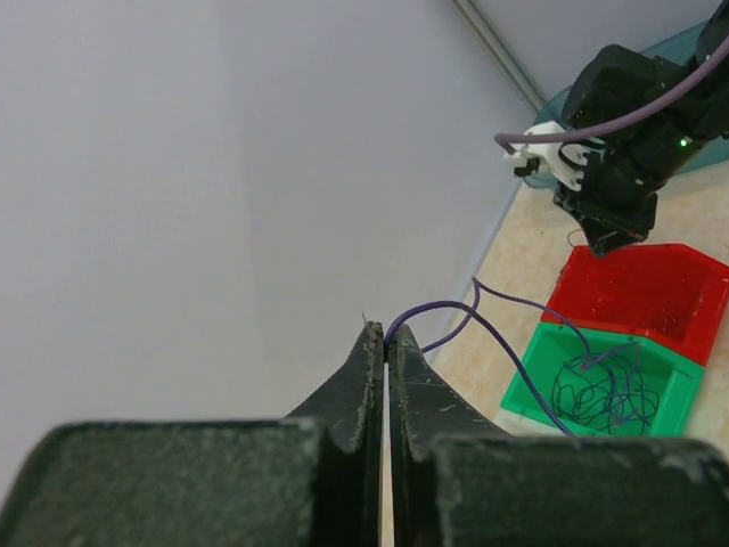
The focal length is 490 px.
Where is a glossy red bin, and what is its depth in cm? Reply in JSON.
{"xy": [650, 291], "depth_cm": 61.8}
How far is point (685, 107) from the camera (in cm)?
38.4
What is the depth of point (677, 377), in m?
0.50
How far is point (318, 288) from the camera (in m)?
0.76
